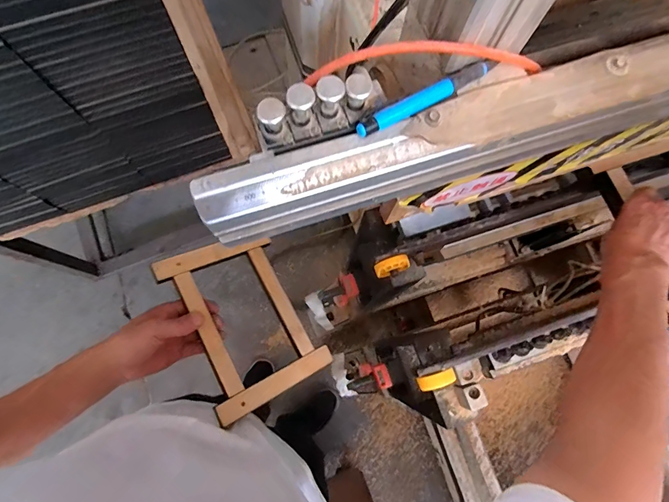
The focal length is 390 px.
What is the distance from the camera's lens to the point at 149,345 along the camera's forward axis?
474mm

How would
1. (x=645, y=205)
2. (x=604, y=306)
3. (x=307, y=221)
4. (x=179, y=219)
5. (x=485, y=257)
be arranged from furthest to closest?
(x=179, y=219) → (x=485, y=257) → (x=645, y=205) → (x=604, y=306) → (x=307, y=221)

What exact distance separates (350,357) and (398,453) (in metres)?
0.487

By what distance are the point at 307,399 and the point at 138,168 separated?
97.7 centimetres

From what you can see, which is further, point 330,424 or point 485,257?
point 330,424

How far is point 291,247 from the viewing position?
1547 mm

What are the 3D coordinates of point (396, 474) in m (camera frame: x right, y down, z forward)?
(0.216, 0.778, 1.380)

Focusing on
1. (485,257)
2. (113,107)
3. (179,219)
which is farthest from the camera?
(179,219)

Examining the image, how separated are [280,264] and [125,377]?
1.076 meters

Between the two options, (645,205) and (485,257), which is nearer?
(645,205)

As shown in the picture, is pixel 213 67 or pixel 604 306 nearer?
pixel 604 306

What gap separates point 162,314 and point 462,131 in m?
0.418

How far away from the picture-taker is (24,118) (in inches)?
21.83

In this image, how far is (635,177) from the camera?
1.896 feet

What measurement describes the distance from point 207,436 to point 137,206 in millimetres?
1420

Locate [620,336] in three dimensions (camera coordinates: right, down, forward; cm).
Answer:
(24.7, 7.4, 34.3)

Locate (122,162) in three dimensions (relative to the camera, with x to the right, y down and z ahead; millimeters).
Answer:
(-407, -170, 739)

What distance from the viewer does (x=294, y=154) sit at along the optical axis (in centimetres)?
27.0

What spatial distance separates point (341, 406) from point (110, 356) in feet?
3.504

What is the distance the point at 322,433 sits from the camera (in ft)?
4.451

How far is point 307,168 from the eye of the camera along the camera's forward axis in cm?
27.1

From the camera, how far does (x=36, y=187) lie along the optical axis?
71.6 centimetres

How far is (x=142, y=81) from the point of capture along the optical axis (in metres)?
0.568
